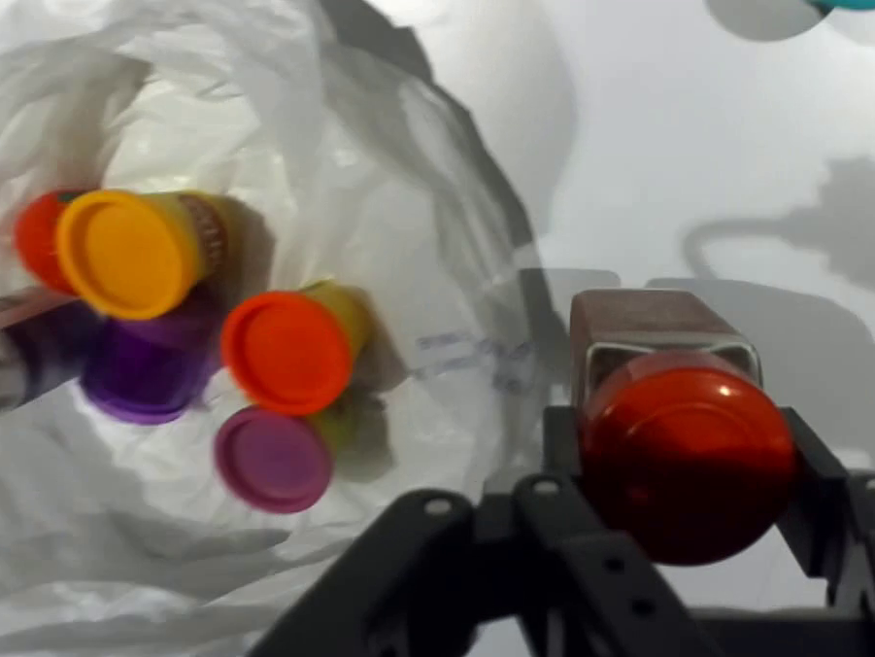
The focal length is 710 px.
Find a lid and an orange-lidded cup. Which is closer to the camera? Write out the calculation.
Lid: at (273, 460), depth: about 30.5 cm
Orange-lidded cup: at (144, 244), depth: about 27.4 cm
Comparison: 27.4 < 30.5
Closer to the camera: orange-lidded cup
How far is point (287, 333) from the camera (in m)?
0.282
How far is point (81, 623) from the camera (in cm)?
29.1
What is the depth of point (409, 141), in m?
0.265
